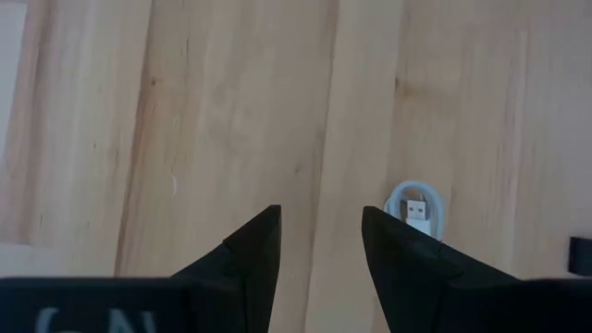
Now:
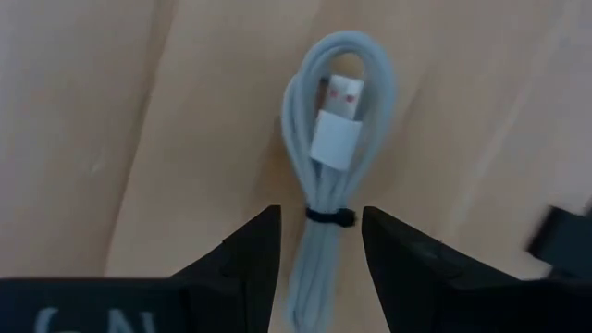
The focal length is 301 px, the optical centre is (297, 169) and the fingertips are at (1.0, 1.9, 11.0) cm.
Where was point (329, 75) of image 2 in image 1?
[406, 200]
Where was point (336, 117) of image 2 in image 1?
[415, 220]
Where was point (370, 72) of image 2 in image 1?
[426, 197]
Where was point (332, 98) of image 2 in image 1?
[411, 211]
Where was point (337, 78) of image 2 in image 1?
[411, 201]
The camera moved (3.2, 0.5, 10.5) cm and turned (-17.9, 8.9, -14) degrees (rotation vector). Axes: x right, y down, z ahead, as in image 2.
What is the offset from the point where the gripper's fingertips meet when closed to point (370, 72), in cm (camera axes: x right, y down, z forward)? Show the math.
In image 1: (426, 197)
Lens distortion: small
Without the rotation = (426, 197) rotated by (17.9, -8.9, 14) degrees = (376, 127)
Disparity in y = 127 - 72 = 55 px
Pixels from centre = 127 - 169 = -42 px
Depth = (focal length · move down - pixels from centre · move ahead) / disparity = (301 · 0.5 - (-42) · 10.5) / 55 = (150.5 - (-441)) / 55 = 591.5 / 55 = 10.8 cm
Right of the camera = (x - centre x) · depth / focal length = (370 - 297) · 10.8 / 301 = 2.6 cm
Down from the camera = (y - centre y) · depth / focal length = (72 - 169) · 10.8 / 301 = -3.5 cm
From the fingertips = (right, down, depth) - fingertips = (2.6, -3.5, 10.8) - (1.0, 1.9, 11.0) = (1.6, -5.4, -0.2) cm
Between the fingers? no
